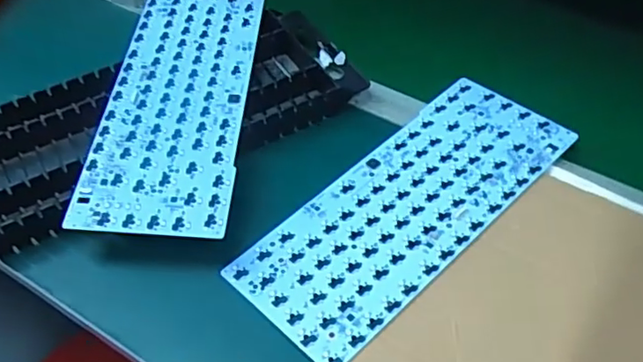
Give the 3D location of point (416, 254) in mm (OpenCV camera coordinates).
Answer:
(72, 57, 456)

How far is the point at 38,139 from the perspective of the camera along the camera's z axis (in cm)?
52.6

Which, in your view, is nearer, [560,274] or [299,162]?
[560,274]

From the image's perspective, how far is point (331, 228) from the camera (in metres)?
0.48

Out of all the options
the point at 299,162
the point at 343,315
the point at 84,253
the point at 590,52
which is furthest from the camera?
the point at 590,52

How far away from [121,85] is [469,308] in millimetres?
353

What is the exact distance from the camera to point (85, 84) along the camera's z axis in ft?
1.81

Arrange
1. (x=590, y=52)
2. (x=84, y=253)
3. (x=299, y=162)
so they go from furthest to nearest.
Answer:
(x=590, y=52)
(x=299, y=162)
(x=84, y=253)

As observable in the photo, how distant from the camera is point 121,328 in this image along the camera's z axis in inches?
16.77

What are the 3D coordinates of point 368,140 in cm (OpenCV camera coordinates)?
(4.4, -3.8, 57.4)

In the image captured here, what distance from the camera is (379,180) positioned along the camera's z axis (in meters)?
0.51

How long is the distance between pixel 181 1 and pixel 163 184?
0.24 metres

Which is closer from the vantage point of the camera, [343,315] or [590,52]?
[343,315]

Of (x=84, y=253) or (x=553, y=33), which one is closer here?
(x=84, y=253)

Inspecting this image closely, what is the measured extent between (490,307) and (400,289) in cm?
6.7

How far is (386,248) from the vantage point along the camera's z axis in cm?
46.0

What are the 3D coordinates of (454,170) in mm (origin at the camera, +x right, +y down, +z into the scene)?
(113, -8, 514)

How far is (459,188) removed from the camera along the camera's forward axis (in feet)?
1.64

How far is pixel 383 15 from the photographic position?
3.024 ft

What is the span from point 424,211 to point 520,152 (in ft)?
0.36

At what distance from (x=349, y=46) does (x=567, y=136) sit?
0.45m

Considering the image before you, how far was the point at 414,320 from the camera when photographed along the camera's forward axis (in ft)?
1.38

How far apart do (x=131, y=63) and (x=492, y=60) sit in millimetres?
566
